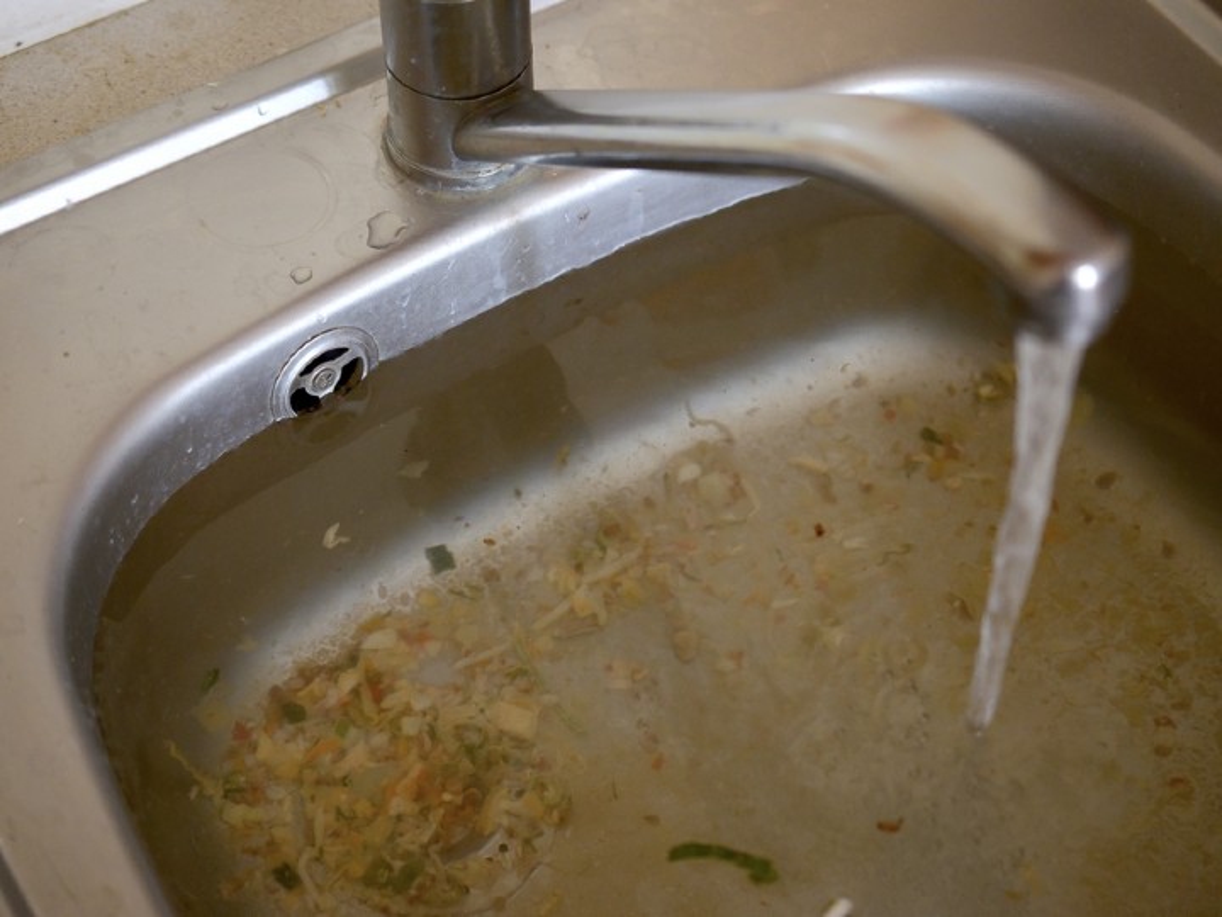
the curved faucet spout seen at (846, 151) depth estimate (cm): 58.9
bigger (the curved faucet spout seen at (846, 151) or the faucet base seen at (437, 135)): curved faucet spout
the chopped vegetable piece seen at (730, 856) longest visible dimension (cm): 3.8
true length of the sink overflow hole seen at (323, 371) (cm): 4.0
